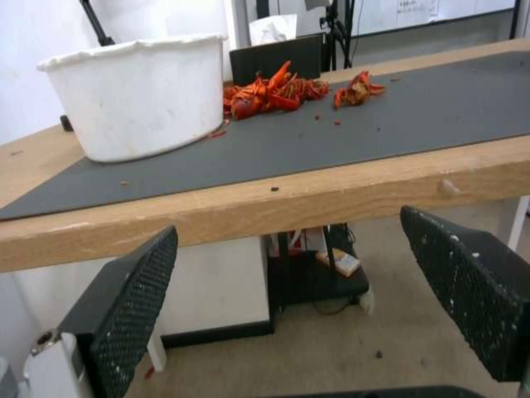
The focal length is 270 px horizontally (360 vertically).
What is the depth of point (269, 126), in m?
0.347
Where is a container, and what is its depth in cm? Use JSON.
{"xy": [138, 98], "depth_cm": 28.1}
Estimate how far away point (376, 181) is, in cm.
18.5
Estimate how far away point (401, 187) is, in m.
0.183
